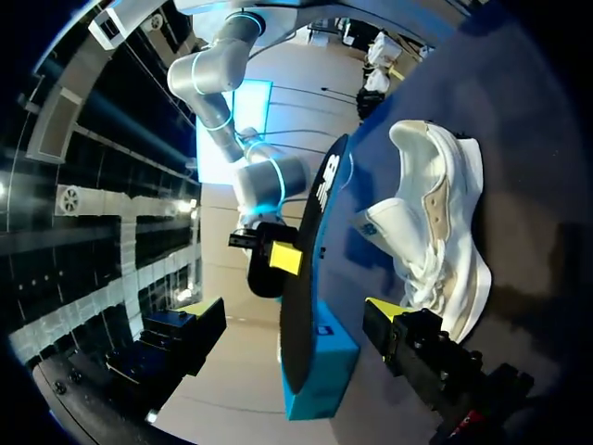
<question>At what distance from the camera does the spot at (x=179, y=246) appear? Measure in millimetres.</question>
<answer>5930 mm</answer>
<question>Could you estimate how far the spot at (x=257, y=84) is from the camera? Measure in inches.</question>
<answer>49.8 in</answer>
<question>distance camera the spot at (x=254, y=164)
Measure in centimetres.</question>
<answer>40.4 cm</answer>
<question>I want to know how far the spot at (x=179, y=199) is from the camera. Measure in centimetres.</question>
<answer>561.9 cm</answer>
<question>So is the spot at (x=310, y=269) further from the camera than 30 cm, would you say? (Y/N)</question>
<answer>N</answer>
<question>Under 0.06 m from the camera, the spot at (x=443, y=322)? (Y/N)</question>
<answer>N</answer>
